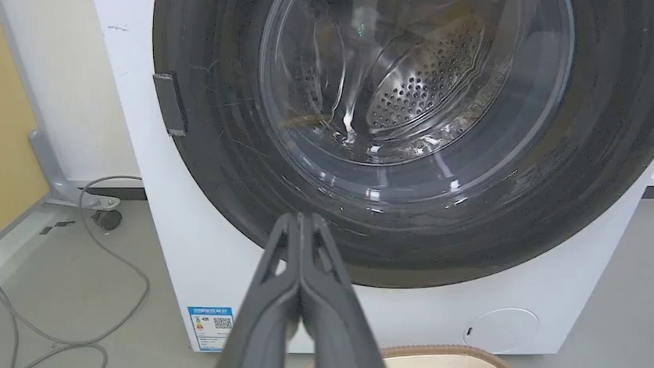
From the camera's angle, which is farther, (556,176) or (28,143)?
(28,143)

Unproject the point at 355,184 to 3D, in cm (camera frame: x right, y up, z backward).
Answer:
(3.4, -0.2, -48.8)

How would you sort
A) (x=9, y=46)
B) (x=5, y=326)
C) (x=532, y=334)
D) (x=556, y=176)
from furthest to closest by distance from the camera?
(x=9, y=46) > (x=5, y=326) > (x=532, y=334) > (x=556, y=176)

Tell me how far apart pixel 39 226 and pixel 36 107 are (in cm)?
32.0

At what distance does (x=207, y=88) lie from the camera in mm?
377

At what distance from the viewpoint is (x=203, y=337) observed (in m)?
0.604

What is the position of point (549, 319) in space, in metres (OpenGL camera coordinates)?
(0.340, -0.209, -0.582)

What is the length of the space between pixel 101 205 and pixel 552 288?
104.6 cm

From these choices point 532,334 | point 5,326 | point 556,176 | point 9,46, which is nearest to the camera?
point 556,176

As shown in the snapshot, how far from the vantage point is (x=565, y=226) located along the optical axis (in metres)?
0.425

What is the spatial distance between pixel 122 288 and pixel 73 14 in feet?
2.066

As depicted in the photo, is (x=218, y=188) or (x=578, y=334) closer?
(x=218, y=188)

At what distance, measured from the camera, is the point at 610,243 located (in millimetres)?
506

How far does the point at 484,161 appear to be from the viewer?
0.458 metres

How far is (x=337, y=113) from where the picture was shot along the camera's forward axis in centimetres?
46.7

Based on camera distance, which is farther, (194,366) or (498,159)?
(194,366)

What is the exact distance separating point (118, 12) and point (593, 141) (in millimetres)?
481

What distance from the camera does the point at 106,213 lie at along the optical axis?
98.1 centimetres

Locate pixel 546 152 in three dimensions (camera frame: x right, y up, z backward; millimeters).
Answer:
(227, 32, -405)

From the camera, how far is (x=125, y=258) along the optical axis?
0.894 metres

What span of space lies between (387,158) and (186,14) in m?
0.278

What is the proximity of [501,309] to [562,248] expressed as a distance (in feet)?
0.422

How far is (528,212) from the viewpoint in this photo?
0.429 meters
